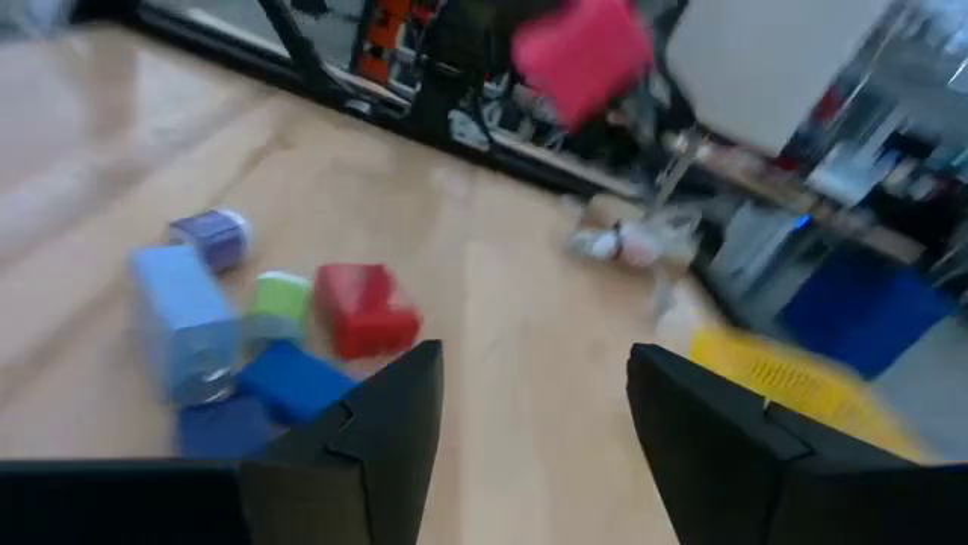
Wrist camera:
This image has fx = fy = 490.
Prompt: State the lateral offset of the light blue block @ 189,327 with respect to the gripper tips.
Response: 13.1 cm left, more or less.

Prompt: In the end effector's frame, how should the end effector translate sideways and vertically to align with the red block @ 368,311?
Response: Go 7.7 cm left and 6.0 cm down.

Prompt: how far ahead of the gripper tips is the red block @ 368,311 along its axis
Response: That'd be 15.4 cm.

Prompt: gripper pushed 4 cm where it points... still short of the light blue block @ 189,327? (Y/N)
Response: Y

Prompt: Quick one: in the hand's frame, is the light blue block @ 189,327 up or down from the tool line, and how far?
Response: It's 3.4 cm down in the gripper's frame.

